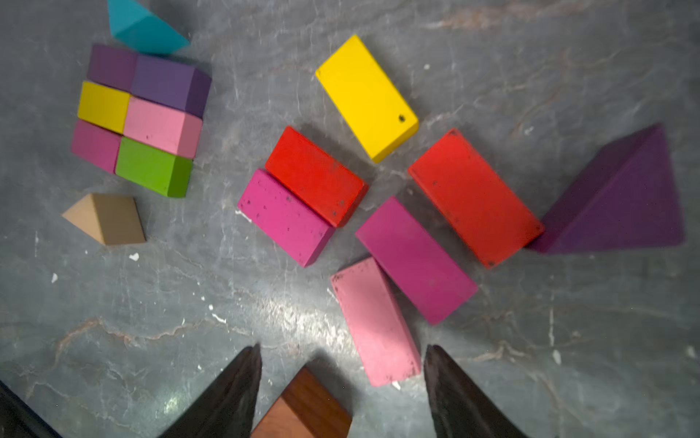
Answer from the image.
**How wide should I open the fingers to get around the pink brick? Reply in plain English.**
The pink brick has a width of 3.0 cm.

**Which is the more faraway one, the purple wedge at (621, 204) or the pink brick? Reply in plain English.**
Comparing the purple wedge at (621, 204) with the pink brick, the object at greater depth is the pink brick.

